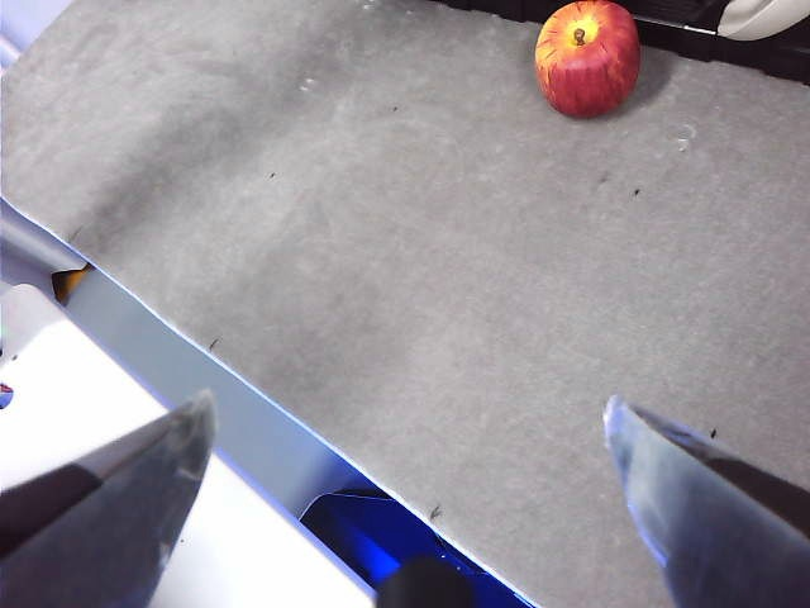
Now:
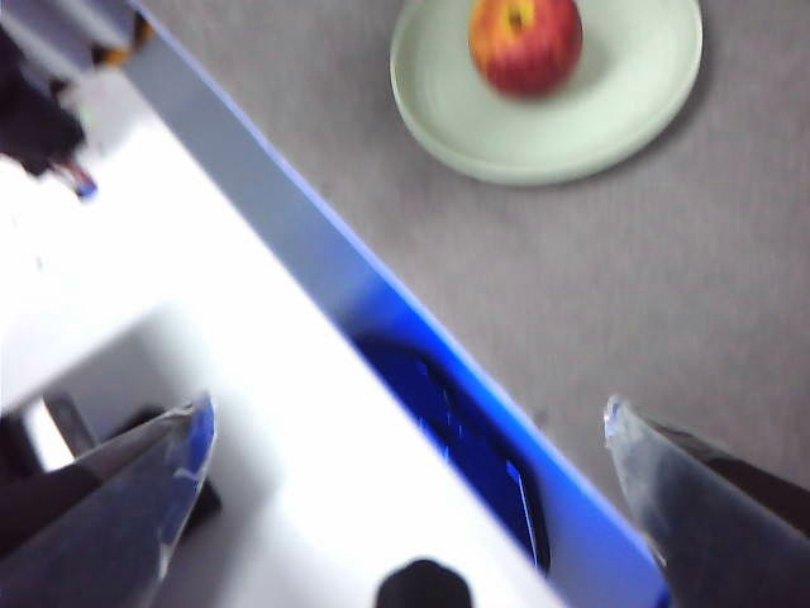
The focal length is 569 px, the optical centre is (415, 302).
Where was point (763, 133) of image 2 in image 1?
[565, 208]
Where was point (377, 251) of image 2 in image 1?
[266, 389]
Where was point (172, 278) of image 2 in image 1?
hidden
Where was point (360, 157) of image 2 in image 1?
[241, 311]
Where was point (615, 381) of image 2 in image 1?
[493, 455]
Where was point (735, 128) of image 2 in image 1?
[542, 210]
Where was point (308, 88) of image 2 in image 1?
[191, 264]
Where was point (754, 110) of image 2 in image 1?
[554, 192]
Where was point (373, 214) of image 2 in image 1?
[258, 357]
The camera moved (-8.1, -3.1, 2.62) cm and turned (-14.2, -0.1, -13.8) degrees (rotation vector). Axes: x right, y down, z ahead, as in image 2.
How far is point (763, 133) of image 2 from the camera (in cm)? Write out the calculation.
Same point in image 1: (565, 208)
Lens distortion: small
Corrected for the turn = (565, 208) rotated by (14.2, 0.1, 13.8) degrees = (613, 98)
Disparity in x = 613 - 763 = -150 px
Pixels from centre = 613 - 415 = 198 px
Depth = (focal length * move right - pixels from centre * move ahead) / disparity = (569 * (-8.1) - 198 * 2.62) / (-150) = (-4608.9 - 518.76) / (-150) = -5127.66 / (-150) = 34.2 cm
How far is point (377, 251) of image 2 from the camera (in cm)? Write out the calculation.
Same point in image 1: (266, 389)
Lens distortion: small
Corrected for the turn = (266, 389) rotated by (14.2, 0.1, 13.8) degrees = (267, 210)
Disparity in x = 267 - 377 = -110 px
Pixels from centre = 267 - 415 = -148 px
Depth = (focal length * move right - pixels from centre * move ahead) / disparity = (569 * (-8.1) - (-148) * 2.62) / (-110) = (-4608.9 - (-387.76)) / (-110) = -4221.14 / (-110) = 38.4 cm
